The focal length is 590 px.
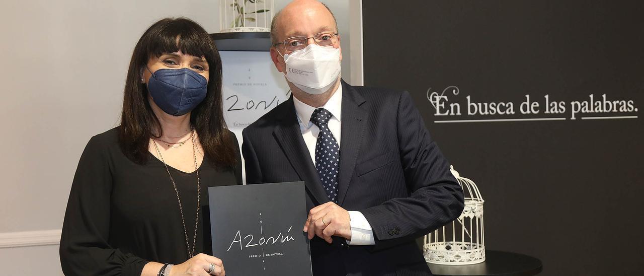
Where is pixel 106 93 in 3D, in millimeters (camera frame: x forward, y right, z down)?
(3566, -1301, -266)

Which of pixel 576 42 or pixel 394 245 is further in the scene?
pixel 576 42

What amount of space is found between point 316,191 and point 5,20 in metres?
2.56

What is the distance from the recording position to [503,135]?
324cm

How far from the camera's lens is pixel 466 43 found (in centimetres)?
321

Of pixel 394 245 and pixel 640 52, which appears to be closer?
pixel 394 245

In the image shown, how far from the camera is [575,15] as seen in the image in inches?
127

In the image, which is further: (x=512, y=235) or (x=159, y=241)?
(x=512, y=235)

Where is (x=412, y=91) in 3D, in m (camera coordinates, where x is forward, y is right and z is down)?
(3.22, 0.49, -0.25)

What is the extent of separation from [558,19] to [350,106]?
179 centimetres

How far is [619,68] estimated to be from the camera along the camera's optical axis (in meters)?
3.24

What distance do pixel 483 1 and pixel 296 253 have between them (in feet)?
6.68

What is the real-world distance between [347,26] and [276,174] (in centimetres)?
211

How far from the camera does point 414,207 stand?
1.81 m

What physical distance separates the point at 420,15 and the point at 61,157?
2.26 meters

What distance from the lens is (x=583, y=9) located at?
10.6 feet

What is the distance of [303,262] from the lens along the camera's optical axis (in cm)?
176

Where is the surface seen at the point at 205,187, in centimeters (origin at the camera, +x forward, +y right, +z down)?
(194, -38, 16)

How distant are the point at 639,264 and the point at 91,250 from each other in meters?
2.91

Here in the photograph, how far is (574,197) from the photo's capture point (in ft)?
10.7

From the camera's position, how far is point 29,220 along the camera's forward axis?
350 centimetres
